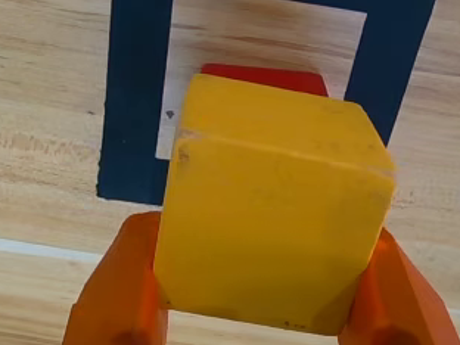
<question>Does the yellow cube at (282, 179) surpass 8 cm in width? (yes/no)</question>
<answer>no</answer>
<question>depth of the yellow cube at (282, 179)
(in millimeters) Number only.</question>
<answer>109</answer>
